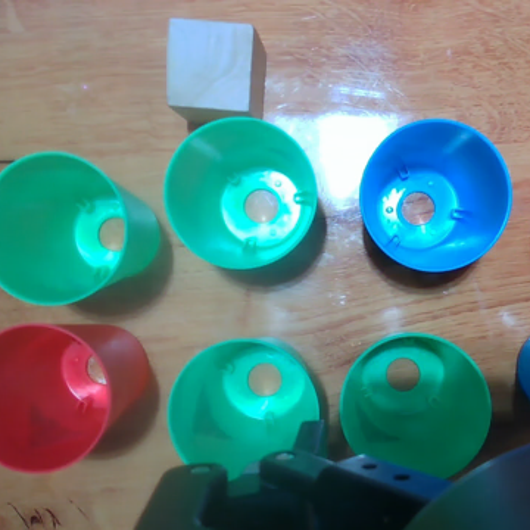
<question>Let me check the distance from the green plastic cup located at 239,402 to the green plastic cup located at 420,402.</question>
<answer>11.6 centimeters</answer>
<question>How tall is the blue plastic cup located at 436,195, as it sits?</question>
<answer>8.5 centimeters</answer>
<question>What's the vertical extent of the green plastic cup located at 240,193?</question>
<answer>8.4 centimeters</answer>
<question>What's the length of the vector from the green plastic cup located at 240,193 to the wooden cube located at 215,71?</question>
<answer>8.1 centimeters</answer>
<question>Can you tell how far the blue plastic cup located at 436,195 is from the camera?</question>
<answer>42.2 centimeters</answer>
